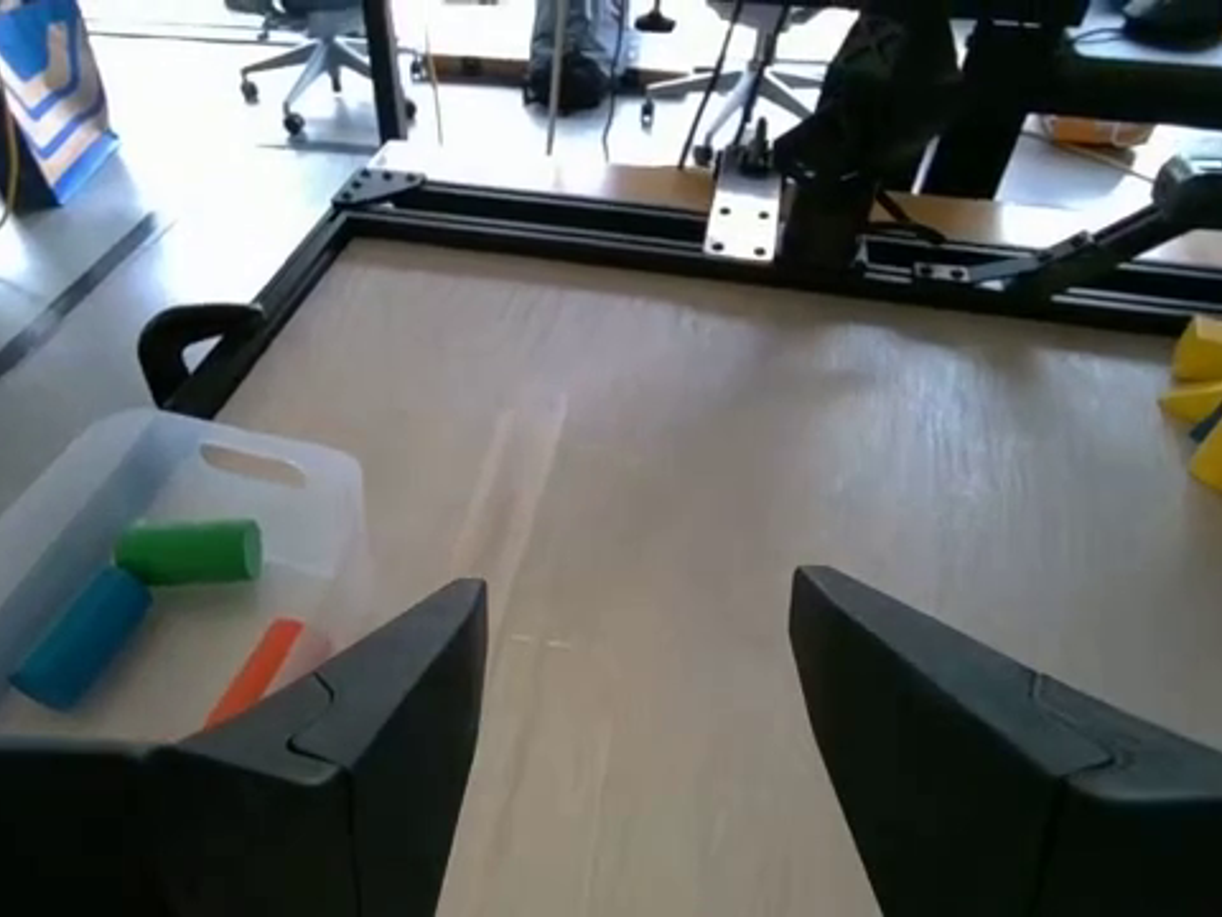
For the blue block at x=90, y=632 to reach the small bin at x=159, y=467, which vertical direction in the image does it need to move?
up
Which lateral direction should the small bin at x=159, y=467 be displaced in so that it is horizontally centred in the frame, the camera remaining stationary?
right
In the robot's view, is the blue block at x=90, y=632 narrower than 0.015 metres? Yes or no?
no
